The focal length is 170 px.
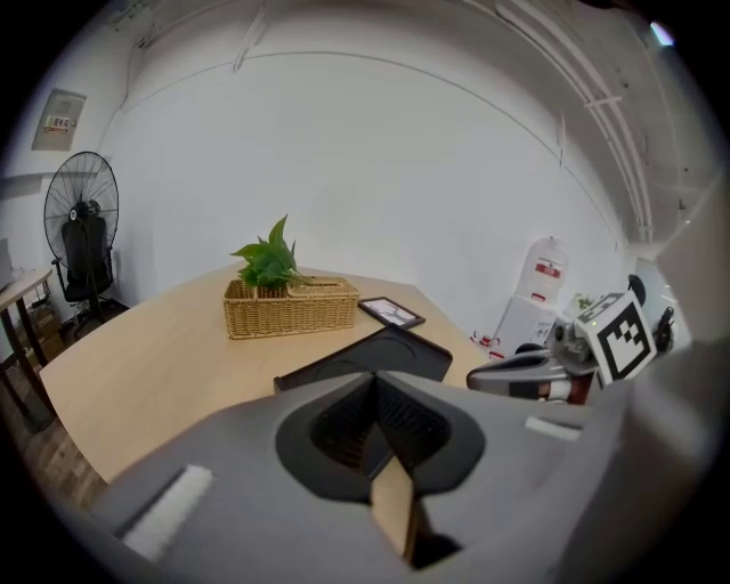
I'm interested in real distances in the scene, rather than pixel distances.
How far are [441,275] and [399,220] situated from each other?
417mm

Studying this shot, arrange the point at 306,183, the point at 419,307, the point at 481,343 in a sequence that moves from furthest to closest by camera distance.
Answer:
the point at 481,343 > the point at 306,183 > the point at 419,307

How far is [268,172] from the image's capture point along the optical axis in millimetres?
731

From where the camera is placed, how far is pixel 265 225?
81.8 cm

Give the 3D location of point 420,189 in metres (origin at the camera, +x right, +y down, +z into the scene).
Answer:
(0.282, -0.546, 0.830)

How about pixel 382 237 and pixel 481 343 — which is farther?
pixel 481 343

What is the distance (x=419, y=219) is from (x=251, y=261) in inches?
33.42

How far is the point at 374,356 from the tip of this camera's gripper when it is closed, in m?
0.15

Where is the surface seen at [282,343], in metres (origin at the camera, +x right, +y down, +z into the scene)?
(-0.178, 0.111, 0.328)

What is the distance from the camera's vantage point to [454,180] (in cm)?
82.0

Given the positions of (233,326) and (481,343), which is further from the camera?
(481,343)

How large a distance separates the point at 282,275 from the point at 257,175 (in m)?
0.80

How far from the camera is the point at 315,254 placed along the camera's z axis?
0.90 m

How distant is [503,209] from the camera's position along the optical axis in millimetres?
884

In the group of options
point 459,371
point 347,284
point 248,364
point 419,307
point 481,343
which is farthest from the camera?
point 481,343

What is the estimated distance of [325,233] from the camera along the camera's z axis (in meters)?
0.87

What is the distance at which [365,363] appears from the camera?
237 mm

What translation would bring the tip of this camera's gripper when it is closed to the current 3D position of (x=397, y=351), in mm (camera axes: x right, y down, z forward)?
(41, 49, 166)

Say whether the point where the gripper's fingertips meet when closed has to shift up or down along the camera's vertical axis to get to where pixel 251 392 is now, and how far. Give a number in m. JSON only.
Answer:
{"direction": "down", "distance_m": 0.099}

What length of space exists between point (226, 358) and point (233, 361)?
0.01m

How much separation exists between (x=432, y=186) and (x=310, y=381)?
1.03 meters

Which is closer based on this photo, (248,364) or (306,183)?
(248,364)

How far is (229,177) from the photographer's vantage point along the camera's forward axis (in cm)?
70.4

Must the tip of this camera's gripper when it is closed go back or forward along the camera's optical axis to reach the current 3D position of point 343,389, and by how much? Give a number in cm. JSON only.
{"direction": "back", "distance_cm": 2.6}

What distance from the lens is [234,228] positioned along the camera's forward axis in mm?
802

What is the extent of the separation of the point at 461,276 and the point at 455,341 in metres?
0.68

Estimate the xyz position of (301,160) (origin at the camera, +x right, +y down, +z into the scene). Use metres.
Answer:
(-0.342, -0.676, 0.731)
